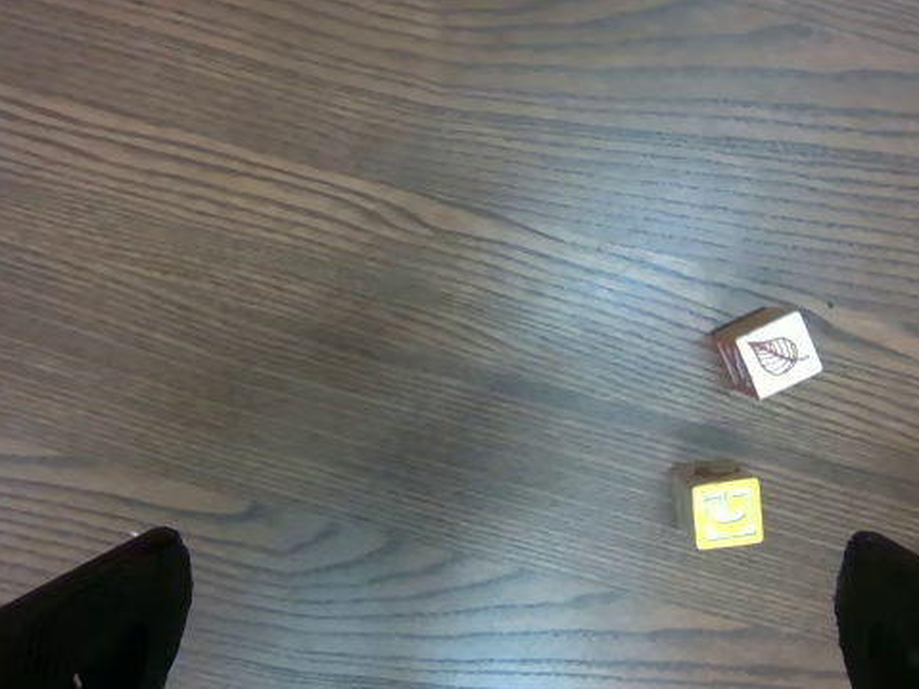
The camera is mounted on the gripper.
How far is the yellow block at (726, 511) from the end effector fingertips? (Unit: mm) 203
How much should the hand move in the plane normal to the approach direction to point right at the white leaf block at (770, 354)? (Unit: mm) right 114 and down 49
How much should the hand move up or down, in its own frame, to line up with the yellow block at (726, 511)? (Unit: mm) down 111
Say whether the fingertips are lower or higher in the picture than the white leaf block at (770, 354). lower
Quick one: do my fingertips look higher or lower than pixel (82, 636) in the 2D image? higher
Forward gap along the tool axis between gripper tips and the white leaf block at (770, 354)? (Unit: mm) 168
